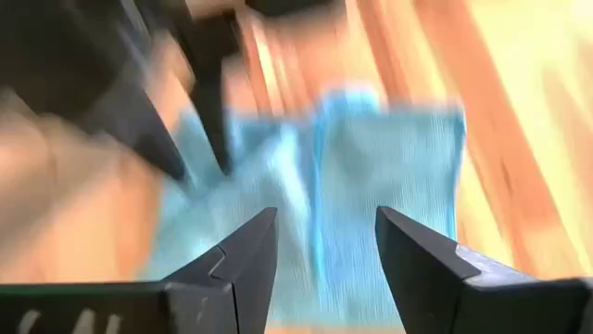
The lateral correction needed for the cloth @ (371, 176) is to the right.
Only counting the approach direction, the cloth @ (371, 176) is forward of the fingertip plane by 10.7 centimeters.
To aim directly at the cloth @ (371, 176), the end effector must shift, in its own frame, down.
